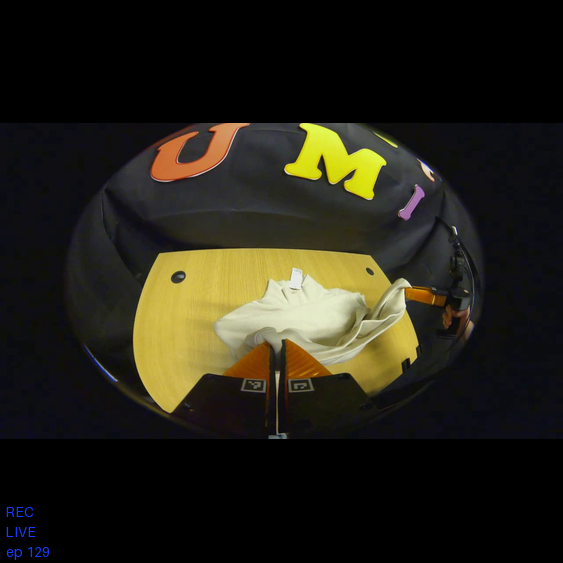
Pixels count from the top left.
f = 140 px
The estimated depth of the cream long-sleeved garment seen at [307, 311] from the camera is 402 mm.
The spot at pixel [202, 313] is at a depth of 340 mm.
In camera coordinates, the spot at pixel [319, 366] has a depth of 88 mm.
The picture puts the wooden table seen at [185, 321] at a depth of 310 mm.
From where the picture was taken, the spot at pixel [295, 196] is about 366 mm away.
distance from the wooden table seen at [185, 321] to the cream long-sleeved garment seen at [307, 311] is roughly 354 mm
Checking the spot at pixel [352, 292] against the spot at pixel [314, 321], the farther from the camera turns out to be the spot at pixel [352, 292].
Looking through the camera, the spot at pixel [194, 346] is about 274 mm away.
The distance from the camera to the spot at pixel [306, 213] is 428 mm.
